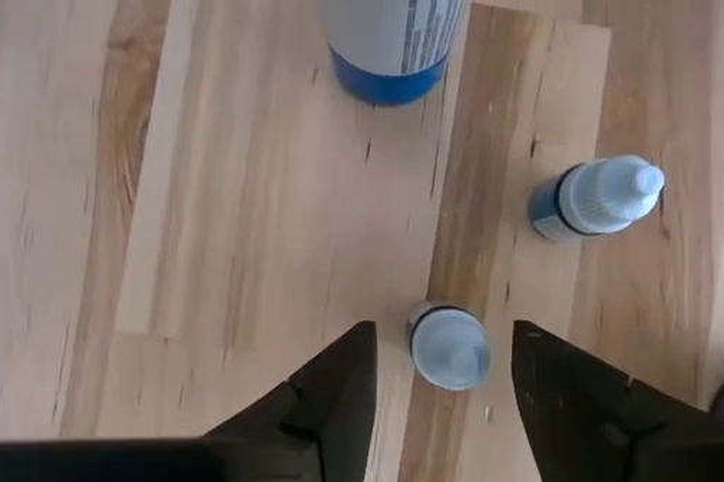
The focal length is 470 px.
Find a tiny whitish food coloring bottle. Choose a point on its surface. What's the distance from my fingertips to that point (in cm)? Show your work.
Where the fingertips would meet: pixel (448, 337), depth ~ 10.9 cm
Tiny whitish food coloring bottle: pixel (599, 198), depth ~ 9.9 cm
Forward = object depth - fingertip depth = 9.9 - 10.9 = -1.0 cm
Right of the fingertips ~ 3.2 cm
Down from the fingertips ~ -3.1 cm
Total distance = sqrt(forward**2 + right**2 + down**2) = sqrt((-1.0)**2 + 3.2**2 + (-3.1)**2) = 4.6 cm
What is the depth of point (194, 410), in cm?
13.3
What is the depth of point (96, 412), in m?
0.13
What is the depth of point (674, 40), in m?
0.14
